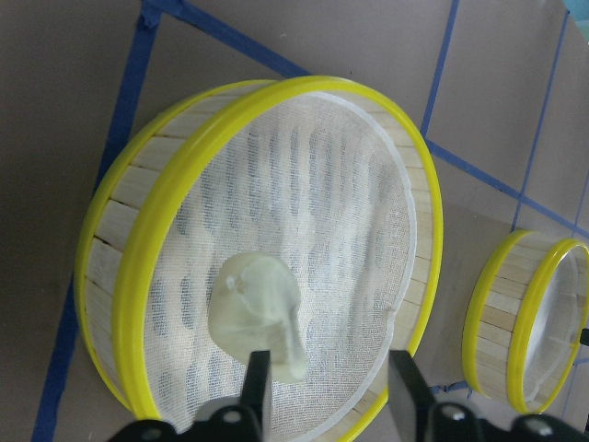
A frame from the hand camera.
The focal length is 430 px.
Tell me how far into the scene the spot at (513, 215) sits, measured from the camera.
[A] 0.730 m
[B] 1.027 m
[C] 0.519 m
[C] 0.519 m

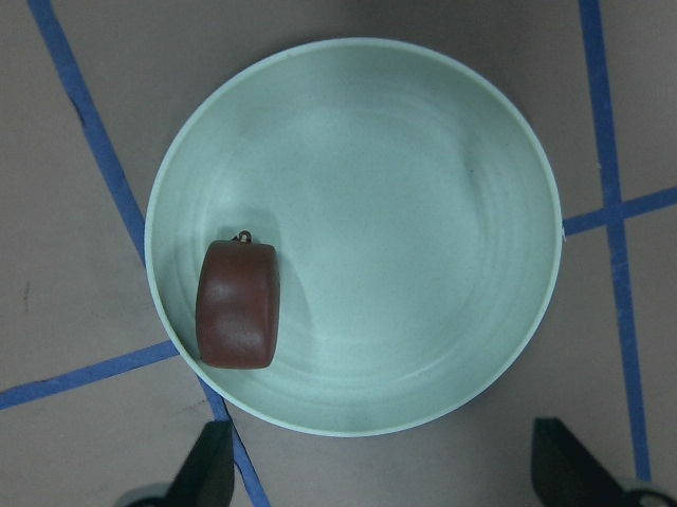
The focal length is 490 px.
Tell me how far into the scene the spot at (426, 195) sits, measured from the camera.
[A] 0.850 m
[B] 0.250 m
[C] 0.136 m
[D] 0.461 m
[B] 0.250 m

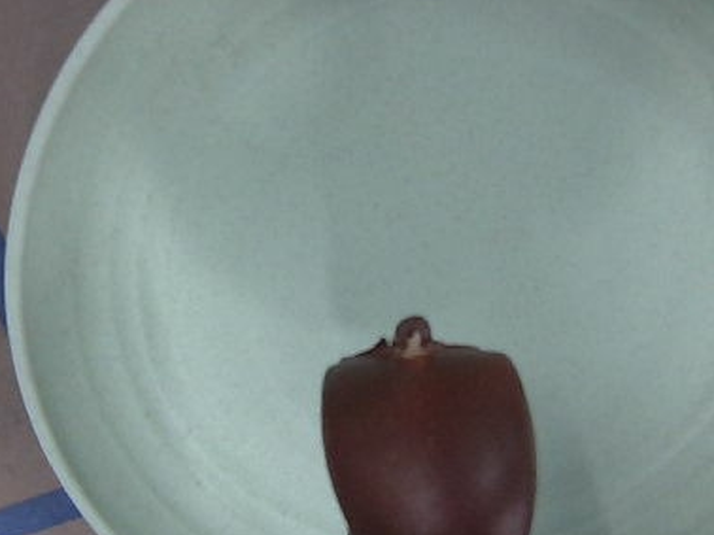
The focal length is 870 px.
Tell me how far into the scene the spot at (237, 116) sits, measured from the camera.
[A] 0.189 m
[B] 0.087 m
[A] 0.189 m

